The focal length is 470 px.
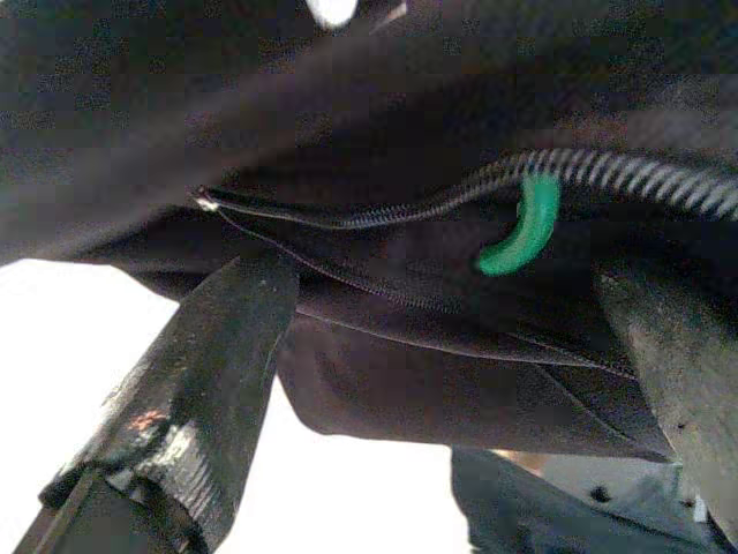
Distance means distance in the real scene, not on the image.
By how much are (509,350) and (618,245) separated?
36 millimetres

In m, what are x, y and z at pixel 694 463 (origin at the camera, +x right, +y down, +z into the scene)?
(0.051, 0.030, 0.071)

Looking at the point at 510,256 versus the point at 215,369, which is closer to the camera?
the point at 215,369

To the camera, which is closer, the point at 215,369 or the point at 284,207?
the point at 215,369

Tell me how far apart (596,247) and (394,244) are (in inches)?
1.73

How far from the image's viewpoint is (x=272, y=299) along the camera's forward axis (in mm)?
82

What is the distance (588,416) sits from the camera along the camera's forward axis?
12.5cm

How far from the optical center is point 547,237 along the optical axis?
0.305ft

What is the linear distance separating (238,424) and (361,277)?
53 mm

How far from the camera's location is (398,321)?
12.2 centimetres

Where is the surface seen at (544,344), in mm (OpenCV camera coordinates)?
(42, 17, 109)

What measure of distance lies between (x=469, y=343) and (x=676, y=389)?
0.05m

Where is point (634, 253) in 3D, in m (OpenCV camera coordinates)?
(0.056, -0.004, 0.096)

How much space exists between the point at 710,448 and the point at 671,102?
51 mm

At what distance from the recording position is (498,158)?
7.9 cm

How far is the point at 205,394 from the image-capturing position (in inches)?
2.43

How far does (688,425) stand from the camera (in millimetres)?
72

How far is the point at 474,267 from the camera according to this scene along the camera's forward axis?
0.11 metres

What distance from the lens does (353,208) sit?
0.10m
